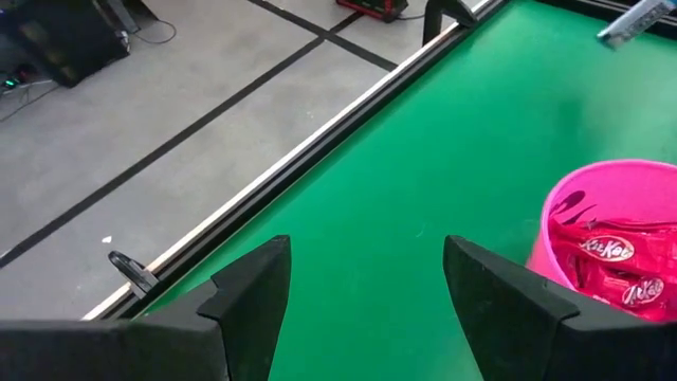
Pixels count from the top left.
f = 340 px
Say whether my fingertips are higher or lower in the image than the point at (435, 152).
Lower.

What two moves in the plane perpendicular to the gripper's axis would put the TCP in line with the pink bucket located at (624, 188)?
Right 22.1 cm and down 3.5 cm.

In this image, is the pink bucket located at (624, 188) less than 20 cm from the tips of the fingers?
No.

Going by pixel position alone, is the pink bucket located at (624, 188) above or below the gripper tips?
Above.

